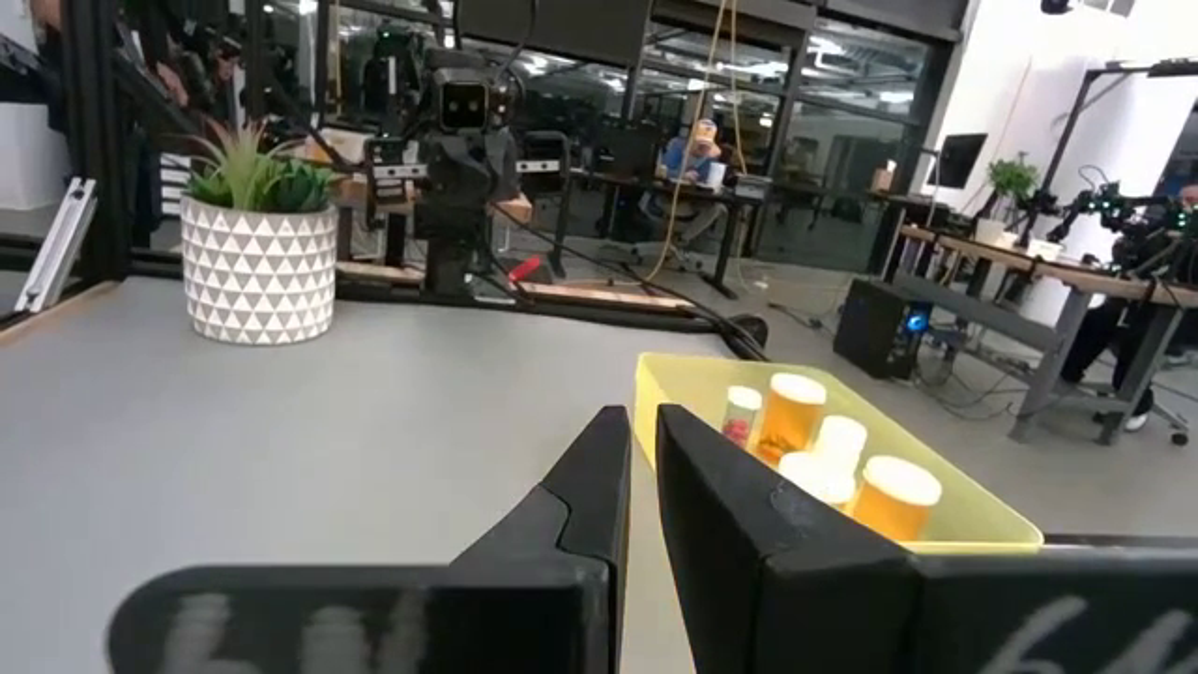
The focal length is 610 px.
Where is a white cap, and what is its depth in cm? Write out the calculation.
Position in the image: (800, 390)
Endpoints: (771, 379), (826, 398)
Size in pixels = √((826 - 771)² + (398 - 379)²) = 58 px
True size ≈ 4.6 cm
Distance = focal length × true size / size in pixels = 610 × 4.6 / 58 = 48.4 cm
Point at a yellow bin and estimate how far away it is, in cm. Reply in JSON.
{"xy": [976, 525], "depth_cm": 38.2}
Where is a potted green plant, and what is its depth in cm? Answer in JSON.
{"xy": [259, 214], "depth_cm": 51.6}
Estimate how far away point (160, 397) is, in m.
0.438
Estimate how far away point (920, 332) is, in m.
3.445
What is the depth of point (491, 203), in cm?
61.4
